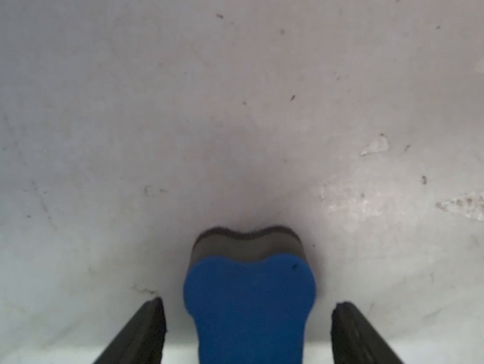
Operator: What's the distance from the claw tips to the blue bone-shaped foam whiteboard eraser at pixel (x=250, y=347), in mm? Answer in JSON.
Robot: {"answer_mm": 10}
